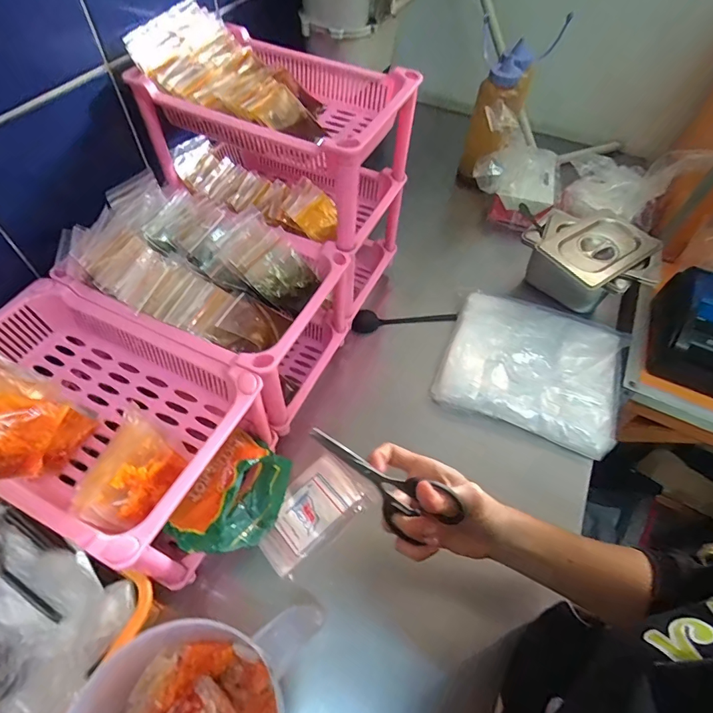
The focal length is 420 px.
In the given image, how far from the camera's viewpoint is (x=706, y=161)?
28.95 inches

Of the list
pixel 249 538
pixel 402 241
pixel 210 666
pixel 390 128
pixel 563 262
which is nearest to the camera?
pixel 210 666

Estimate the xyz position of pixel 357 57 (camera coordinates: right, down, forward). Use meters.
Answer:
(0.002, -0.515, 0.725)

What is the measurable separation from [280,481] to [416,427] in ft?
0.81

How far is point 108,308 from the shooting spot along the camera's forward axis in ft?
1.57

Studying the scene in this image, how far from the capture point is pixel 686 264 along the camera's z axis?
76.9 centimetres

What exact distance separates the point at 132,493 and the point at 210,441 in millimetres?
76

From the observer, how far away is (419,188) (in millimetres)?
1024

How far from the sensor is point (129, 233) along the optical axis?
20.18 inches

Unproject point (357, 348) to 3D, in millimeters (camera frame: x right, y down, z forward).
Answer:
(2, -14, 714)

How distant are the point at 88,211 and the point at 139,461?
36.5cm

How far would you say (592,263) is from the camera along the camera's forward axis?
2.139 ft

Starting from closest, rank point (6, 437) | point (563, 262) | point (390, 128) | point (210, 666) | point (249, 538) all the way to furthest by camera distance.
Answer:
1. point (6, 437)
2. point (210, 666)
3. point (249, 538)
4. point (390, 128)
5. point (563, 262)

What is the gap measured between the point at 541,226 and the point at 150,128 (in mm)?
614

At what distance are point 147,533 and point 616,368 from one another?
2.154 feet

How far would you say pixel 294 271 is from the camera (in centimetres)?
53.5

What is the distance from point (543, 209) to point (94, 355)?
2.683 ft

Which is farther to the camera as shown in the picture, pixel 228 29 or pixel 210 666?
pixel 228 29

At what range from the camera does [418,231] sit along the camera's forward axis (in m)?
1.05

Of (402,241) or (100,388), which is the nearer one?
(100,388)

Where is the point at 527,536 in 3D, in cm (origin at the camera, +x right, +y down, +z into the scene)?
(14.5, 15.2, 35.5)

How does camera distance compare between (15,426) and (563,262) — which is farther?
(563,262)

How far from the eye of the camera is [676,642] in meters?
0.26
